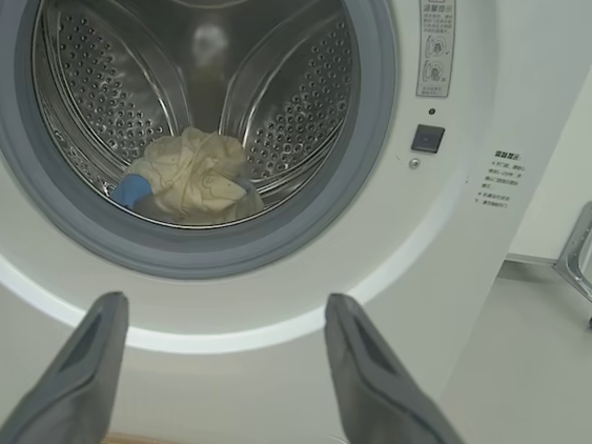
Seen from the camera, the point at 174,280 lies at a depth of 49.1 cm.
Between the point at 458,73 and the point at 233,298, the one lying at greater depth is the point at 233,298.
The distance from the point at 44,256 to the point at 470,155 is 38.9 cm.
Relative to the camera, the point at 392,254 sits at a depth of 48.2 cm.
